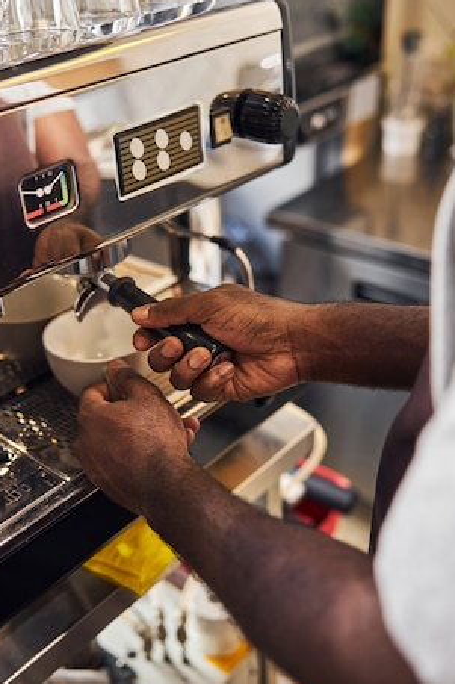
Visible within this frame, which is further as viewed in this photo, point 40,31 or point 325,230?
point 325,230

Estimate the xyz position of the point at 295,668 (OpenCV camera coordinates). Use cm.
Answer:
(4, 18, 47)

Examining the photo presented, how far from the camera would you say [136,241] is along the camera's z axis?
1.09 m

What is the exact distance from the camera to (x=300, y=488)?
1.50 metres

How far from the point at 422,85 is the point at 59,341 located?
139 cm

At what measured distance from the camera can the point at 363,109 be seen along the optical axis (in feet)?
6.24

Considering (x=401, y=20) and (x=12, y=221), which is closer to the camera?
(x=12, y=221)

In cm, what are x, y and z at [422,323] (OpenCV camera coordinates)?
(17, -2, 72)

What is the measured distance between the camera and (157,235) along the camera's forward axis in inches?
50.5

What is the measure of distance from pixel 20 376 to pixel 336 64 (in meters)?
1.24

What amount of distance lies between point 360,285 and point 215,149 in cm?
95

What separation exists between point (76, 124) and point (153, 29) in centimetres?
11

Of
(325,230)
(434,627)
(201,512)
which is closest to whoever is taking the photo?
(434,627)

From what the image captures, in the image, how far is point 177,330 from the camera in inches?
28.6

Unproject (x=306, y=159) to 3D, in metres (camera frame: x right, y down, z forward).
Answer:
(0.17, -0.39, 1.80)

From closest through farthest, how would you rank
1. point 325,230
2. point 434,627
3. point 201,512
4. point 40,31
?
point 434,627 < point 201,512 < point 40,31 < point 325,230

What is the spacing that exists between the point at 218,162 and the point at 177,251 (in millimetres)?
186

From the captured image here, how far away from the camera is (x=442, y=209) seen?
0.45m

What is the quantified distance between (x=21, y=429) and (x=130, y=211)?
0.72 ft

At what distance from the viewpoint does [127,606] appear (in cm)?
73

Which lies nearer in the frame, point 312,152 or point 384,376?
point 384,376

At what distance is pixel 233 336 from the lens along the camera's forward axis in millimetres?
777

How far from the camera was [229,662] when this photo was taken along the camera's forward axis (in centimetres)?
113
